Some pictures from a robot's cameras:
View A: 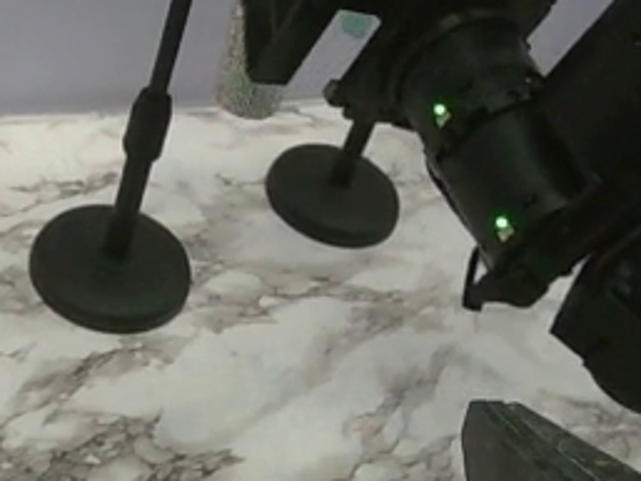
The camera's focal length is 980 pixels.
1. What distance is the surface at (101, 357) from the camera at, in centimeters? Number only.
60.6
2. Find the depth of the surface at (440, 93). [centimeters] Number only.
40.8
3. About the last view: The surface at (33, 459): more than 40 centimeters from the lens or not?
yes
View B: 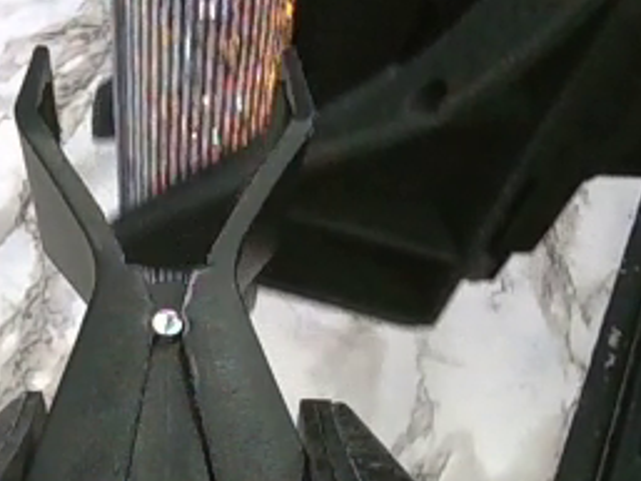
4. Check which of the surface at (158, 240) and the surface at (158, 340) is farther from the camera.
surface at (158, 240)
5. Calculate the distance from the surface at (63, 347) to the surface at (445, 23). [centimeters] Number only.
28.3
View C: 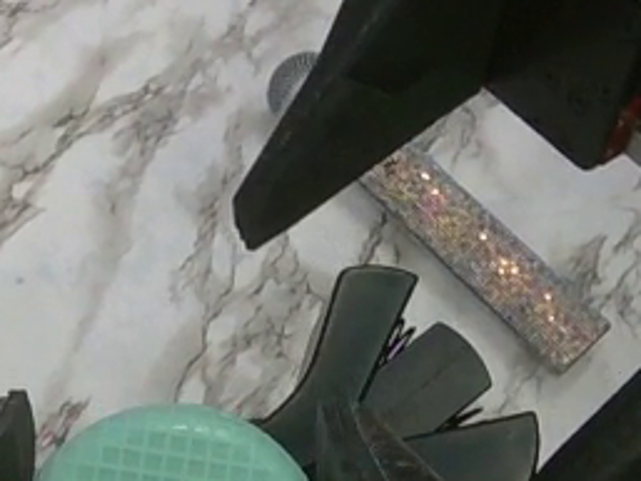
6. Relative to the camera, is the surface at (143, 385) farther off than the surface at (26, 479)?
yes
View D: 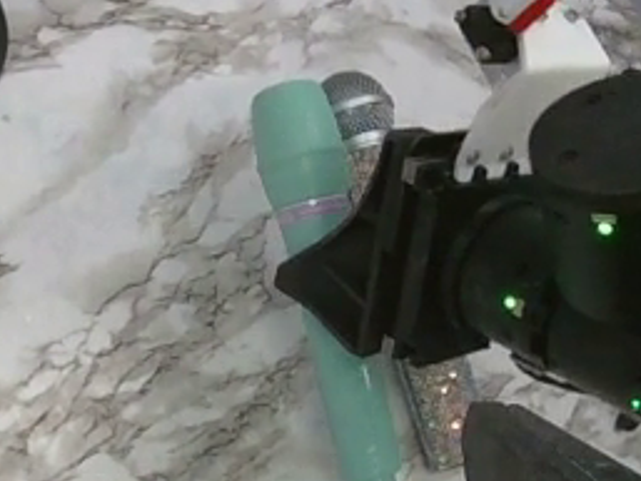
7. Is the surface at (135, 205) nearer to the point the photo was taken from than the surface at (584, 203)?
no
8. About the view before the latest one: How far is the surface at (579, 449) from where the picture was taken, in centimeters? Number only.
17.8
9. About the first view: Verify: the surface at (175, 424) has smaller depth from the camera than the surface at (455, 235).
yes
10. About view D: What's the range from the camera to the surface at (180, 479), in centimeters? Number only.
47.7
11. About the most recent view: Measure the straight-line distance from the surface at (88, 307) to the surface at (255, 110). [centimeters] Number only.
13.5
